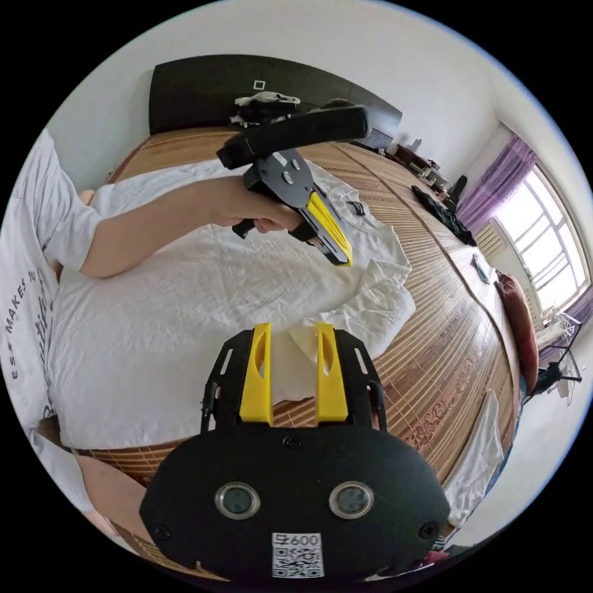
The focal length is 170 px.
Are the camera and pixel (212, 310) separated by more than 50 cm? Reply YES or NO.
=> NO
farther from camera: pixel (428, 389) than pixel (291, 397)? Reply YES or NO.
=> YES
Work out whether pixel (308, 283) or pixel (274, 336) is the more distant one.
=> pixel (308, 283)
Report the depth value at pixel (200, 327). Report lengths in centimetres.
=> 20.7 cm
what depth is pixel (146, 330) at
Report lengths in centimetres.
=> 18.2 cm
